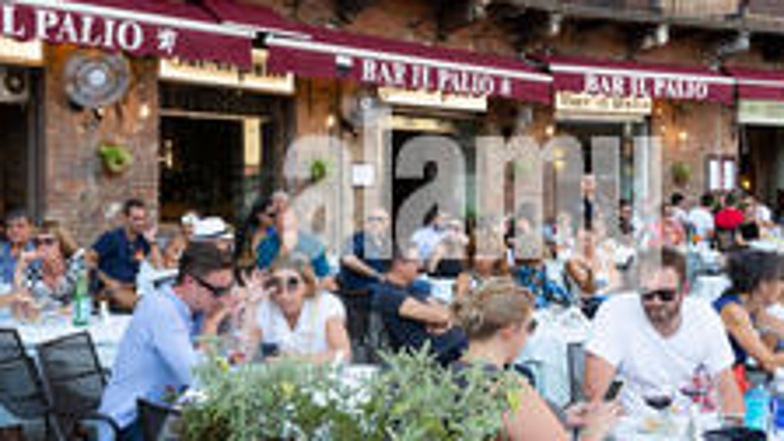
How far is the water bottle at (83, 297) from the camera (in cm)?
614.1
